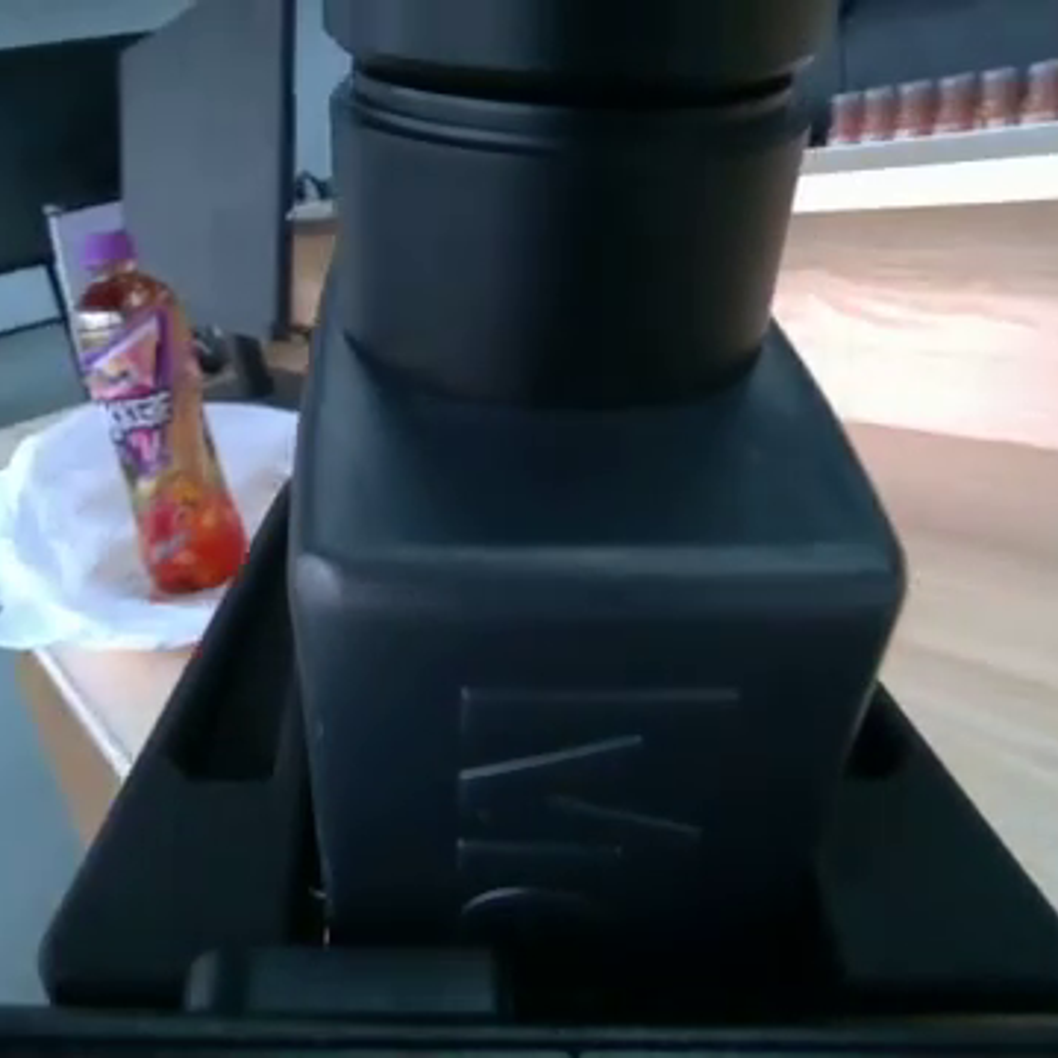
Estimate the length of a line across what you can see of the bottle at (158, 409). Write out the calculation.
Physical span ≈ 5.6 cm
Opposite edges: (110, 422), (201, 398)
Apparent span = √((201 - 110)² + (422 - 398)²) = 94 px
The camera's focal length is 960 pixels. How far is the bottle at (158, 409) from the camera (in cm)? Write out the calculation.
Depth = focal length × physical span / apparent span = 960 × 5.6 / 94 = 57.2 cm
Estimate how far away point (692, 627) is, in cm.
5.8
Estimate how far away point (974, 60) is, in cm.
196.2
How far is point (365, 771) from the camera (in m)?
0.07
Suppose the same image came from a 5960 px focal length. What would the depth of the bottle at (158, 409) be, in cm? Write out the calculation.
Depth = focal length × physical span / apparent span = 5960 × 5.6 / 94 = 355.1 cm
